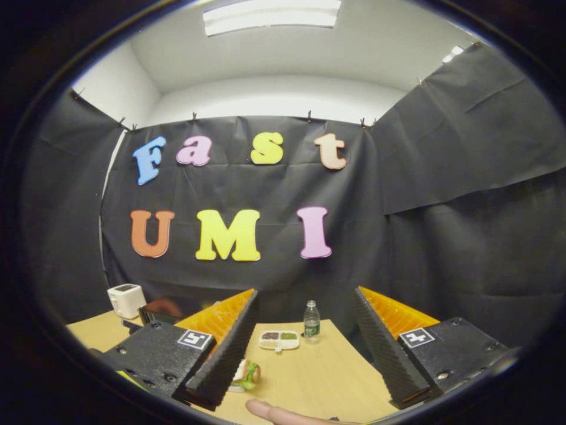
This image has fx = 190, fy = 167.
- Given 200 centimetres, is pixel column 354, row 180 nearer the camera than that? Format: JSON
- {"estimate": true}
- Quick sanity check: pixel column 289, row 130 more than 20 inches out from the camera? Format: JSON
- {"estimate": true}
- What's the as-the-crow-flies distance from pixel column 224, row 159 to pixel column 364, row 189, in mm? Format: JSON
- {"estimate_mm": 912}
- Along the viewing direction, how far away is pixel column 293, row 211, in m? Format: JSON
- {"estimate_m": 1.072}
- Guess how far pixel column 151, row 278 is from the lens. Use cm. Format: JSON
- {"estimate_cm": 81.4}
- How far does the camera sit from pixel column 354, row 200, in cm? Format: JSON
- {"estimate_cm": 110.2}
